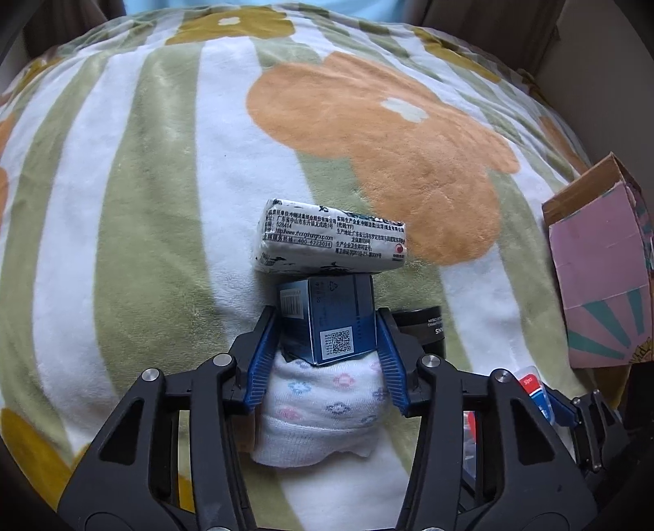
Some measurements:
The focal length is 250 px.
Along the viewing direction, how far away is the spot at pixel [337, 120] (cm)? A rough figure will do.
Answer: around 18 cm
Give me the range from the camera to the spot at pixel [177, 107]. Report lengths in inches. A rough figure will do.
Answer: around 6 in
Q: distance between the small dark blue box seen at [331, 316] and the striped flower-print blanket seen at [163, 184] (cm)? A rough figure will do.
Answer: around 13 cm
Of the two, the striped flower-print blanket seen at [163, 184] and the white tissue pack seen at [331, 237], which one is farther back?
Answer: the striped flower-print blanket
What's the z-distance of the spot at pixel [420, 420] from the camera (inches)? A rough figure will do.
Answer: around 5 in
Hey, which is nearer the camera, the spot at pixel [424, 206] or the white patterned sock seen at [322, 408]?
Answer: the white patterned sock seen at [322, 408]
